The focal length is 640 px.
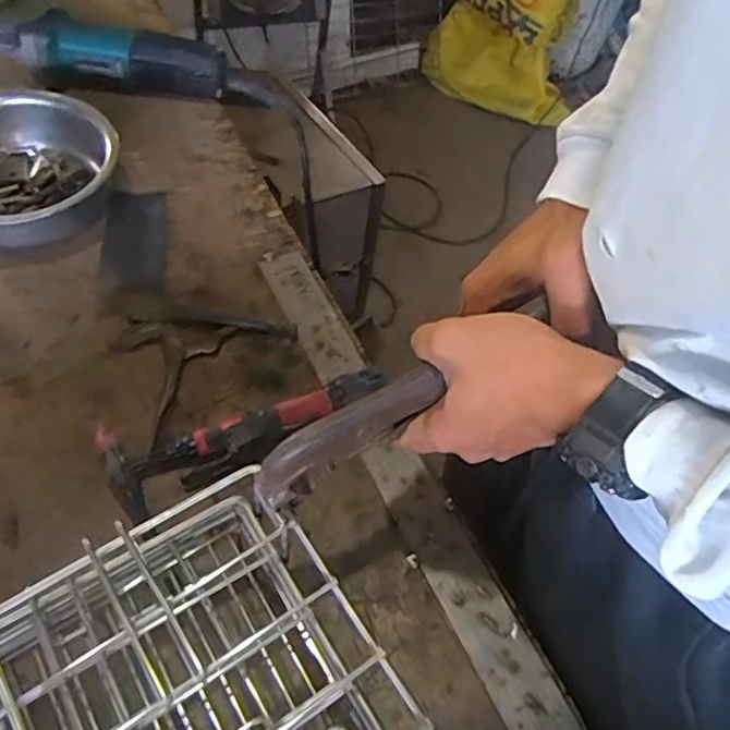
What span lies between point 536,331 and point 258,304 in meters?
0.373

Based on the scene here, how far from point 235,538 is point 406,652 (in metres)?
0.165

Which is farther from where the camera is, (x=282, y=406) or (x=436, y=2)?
(x=436, y=2)

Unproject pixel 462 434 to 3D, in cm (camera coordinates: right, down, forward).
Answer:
(5.1, 3.7, 34.0)

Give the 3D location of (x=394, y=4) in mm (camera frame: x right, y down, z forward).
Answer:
(94, -1128, 2019)

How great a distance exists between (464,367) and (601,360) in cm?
6.7

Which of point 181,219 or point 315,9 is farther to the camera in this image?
point 315,9

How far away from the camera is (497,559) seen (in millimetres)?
498

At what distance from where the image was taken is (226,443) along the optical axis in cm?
52.3

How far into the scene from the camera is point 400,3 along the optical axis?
201.5cm

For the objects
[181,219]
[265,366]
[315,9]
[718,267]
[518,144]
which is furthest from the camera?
[518,144]

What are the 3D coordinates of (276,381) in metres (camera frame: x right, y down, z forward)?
(-0.079, 0.015, 0.574)

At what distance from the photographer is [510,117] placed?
194.6cm

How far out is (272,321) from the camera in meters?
0.618

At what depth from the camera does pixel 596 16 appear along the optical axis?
6.316 feet

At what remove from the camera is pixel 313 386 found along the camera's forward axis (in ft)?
1.882

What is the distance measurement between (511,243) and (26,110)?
22.50 inches

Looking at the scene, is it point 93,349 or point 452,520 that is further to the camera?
point 93,349

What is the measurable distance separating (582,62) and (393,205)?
75.2cm

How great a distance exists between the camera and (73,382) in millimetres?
565

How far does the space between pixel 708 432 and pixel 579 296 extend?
0.333 feet

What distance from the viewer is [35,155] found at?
2.274 ft

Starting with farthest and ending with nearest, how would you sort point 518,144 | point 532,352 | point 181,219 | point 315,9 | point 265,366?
point 518,144, point 315,9, point 181,219, point 265,366, point 532,352
